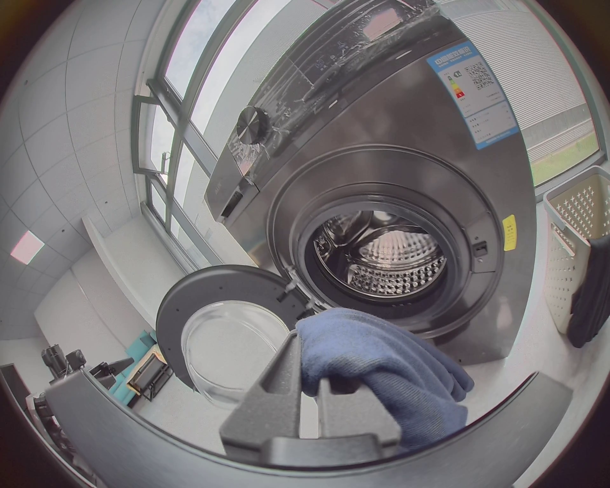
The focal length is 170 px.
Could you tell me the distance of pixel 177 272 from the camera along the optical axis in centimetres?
296.9

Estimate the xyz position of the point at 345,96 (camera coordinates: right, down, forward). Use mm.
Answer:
(44, -164, 143)

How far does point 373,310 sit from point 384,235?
10.62 inches

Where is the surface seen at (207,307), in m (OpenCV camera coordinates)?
(-0.230, 0.149, 0.337)

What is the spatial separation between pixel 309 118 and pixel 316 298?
39.0cm

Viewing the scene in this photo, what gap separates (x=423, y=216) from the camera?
0.188 metres

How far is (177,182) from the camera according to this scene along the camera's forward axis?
185.0 centimetres

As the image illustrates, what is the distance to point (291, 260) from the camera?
15.03 inches

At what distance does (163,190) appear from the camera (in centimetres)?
208.5

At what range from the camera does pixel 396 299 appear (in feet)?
1.231

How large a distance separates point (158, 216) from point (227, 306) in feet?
13.818

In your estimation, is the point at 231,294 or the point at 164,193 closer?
the point at 231,294

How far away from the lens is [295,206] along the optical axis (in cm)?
28.4

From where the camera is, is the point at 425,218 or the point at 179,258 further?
the point at 179,258

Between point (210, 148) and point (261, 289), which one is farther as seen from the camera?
point (210, 148)

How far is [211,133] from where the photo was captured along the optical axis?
1178 mm

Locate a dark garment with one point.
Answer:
[591,293]

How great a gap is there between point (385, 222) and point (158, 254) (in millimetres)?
4116
